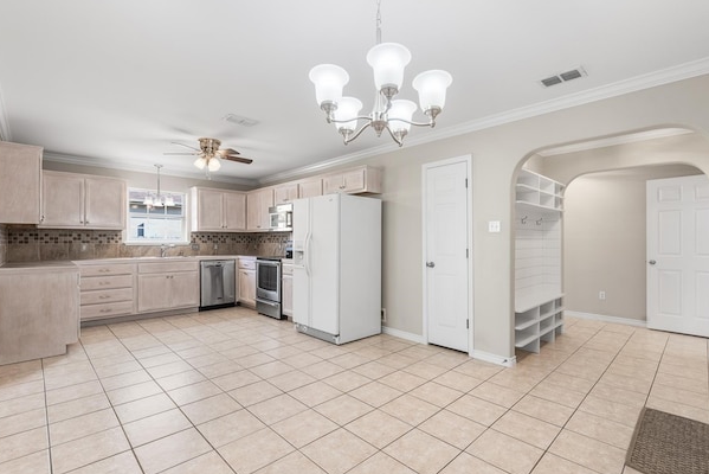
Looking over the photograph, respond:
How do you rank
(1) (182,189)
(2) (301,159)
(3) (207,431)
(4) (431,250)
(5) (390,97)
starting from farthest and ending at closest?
(1) (182,189) → (2) (301,159) → (4) (431,250) → (3) (207,431) → (5) (390,97)

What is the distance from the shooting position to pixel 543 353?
379 cm

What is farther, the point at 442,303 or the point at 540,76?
the point at 442,303

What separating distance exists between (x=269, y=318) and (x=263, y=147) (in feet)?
8.66

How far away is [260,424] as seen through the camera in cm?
235

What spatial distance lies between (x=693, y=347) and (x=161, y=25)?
5.95 metres

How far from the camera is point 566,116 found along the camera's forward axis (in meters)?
3.05

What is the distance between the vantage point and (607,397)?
8.94ft

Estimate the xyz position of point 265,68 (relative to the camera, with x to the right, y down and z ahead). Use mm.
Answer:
(-660, -1261, 2605)

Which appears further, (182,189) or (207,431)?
(182,189)

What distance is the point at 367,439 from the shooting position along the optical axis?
218 cm

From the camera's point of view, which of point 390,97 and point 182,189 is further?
point 182,189

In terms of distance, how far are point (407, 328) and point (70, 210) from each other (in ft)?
16.8

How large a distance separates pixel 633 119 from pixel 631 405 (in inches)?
87.1

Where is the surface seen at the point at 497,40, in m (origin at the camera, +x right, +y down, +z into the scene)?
(0.92, -1.26, 2.21)

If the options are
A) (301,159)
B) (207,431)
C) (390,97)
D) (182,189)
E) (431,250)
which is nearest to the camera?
(390,97)

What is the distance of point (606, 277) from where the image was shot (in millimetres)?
5181

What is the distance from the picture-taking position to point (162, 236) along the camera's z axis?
6.34 metres

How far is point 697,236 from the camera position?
14.3 ft

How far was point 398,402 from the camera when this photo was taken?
8.74 feet

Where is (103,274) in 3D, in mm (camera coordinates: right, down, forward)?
(-3631, 539, 5096)

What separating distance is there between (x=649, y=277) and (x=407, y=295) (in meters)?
3.43

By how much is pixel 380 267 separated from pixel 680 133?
3769mm
